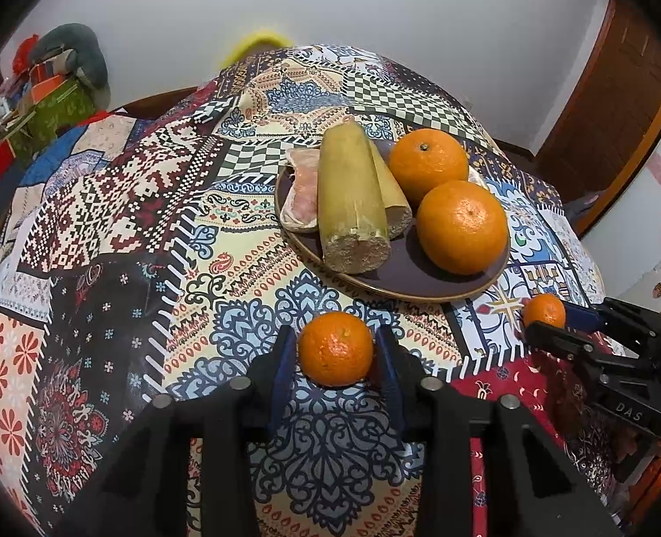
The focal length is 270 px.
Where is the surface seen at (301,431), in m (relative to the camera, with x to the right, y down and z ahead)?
(-0.014, 0.076, 0.107)

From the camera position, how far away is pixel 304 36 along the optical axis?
0.914 m

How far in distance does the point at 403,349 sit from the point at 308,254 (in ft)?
0.259

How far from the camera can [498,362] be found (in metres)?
0.135

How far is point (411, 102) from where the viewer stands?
38.9 cm

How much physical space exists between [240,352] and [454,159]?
0.629 feet

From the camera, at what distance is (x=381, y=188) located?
172 millimetres

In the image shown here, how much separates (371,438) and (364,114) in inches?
13.46

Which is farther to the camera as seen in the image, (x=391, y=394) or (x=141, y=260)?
(x=141, y=260)

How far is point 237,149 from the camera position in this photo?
25.9 cm

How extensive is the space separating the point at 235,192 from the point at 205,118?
150 mm

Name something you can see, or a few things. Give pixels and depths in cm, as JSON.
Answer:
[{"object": "small tangerine", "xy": [335, 348], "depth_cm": 11.1}, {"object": "pomelo wedge", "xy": [301, 194], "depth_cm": 16.8}, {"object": "patchwork tablecloth", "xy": [119, 228], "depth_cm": 14.3}, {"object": "brown plate", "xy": [424, 289], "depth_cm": 15.0}]

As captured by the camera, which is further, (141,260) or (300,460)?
(141,260)

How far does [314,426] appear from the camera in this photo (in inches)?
4.33

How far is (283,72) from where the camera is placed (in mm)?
334

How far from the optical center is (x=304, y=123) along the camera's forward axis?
292mm

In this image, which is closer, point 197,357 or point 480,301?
point 197,357

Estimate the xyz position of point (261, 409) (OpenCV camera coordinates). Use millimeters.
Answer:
(-21, 41, 69)
